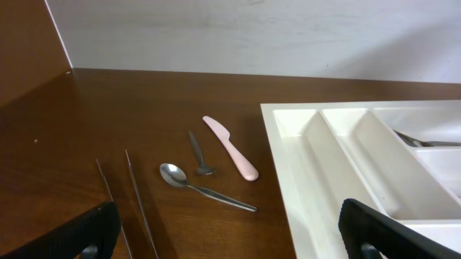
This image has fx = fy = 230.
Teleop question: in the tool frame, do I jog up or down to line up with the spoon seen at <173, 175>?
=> down
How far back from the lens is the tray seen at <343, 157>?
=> 297 mm
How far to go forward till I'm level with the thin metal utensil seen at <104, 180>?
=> 189 mm
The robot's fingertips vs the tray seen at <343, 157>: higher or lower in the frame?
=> lower
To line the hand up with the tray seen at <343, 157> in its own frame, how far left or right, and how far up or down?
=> right 143 mm, down 90 mm
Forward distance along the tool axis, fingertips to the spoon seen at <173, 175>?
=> 195 mm
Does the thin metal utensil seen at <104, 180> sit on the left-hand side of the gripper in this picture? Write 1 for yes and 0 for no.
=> 1
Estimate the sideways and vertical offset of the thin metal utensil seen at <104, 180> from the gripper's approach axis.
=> left 176 mm, down 133 mm
